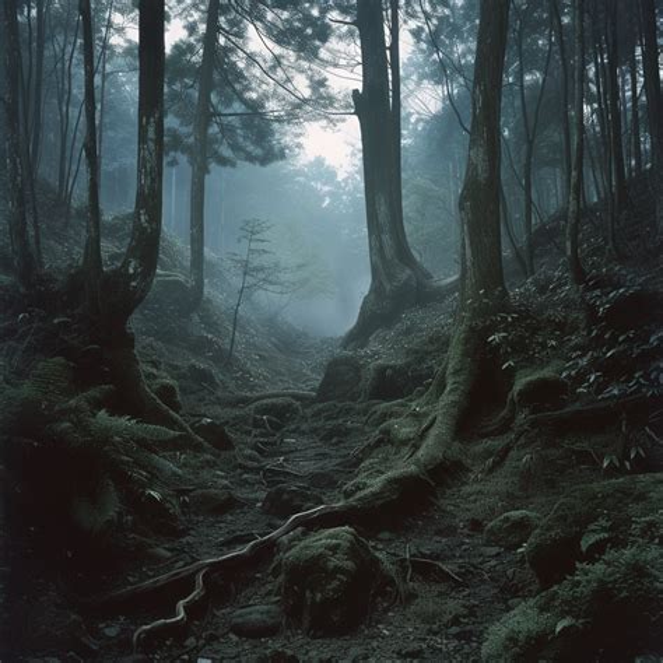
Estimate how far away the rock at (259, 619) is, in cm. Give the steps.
Edges: (229, 625), (282, 618)
Actual size ≈ 34.0 cm
Size in pixels = √((282 - 229)² + (625 - 618)²) = 53 px
Focal length ≈ 530 px
Depth = focal length × actual size / size in pixels = 530 × 34.0 / 53 = 340.0 cm
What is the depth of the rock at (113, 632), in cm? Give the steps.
Edges: (103, 631), (120, 631)
Actual size ≈ 10.5 cm
Size in pixels = 120 - 103 = 17 px
Depth = focal length × actual size / size in pixels = 530 × 10.5 / 17 = 327.4 cm
